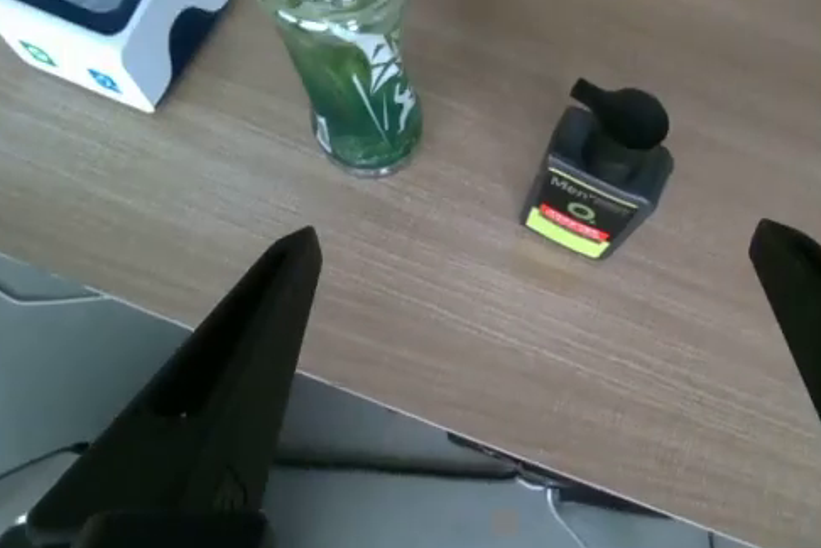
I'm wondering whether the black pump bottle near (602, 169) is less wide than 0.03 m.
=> no
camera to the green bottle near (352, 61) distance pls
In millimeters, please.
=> 265 mm
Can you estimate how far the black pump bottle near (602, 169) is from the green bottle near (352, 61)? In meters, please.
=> 0.139 m
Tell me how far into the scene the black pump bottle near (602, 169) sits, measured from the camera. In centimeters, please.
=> 29.8 cm
